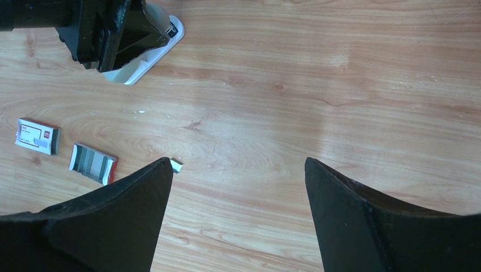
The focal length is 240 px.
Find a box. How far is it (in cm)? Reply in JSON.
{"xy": [37, 135], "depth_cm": 34.4}
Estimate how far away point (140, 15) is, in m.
0.200
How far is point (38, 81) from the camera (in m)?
0.353
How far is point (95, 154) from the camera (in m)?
0.328
